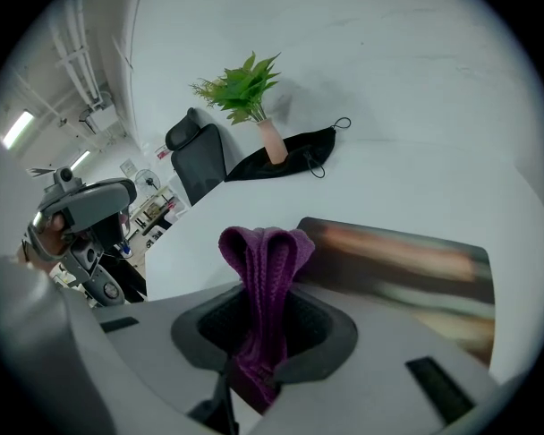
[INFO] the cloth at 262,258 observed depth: 8.8 centimeters.
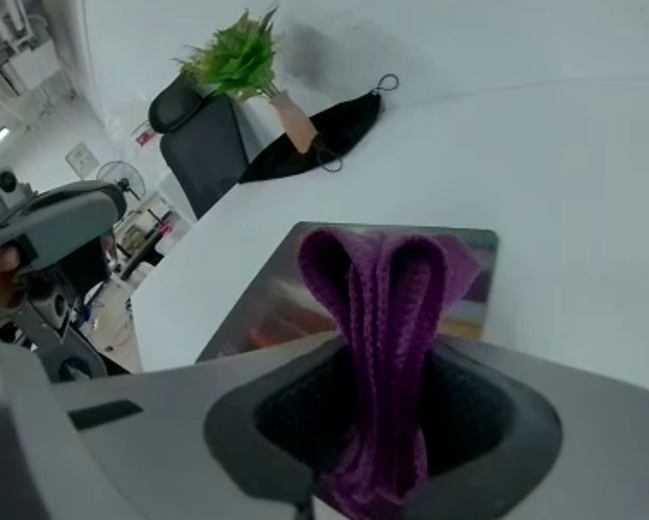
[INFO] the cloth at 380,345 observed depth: 8.9 centimeters.
